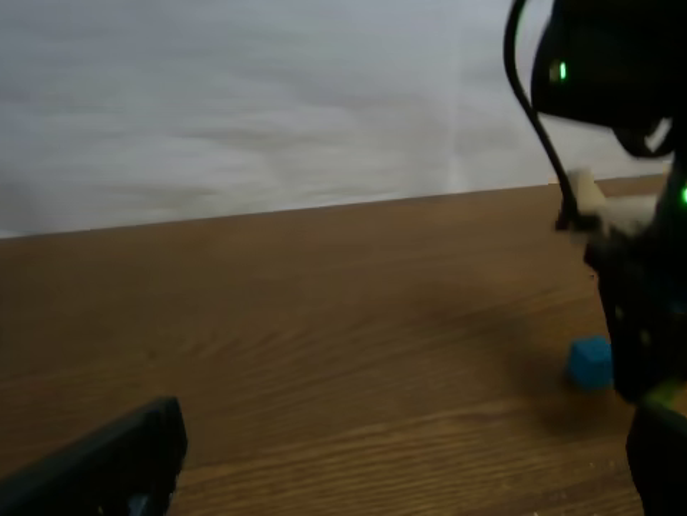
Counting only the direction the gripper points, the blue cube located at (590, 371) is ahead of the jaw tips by 20cm.
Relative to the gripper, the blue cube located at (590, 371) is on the right.
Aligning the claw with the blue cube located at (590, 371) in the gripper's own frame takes 13cm to the right and 15cm down.
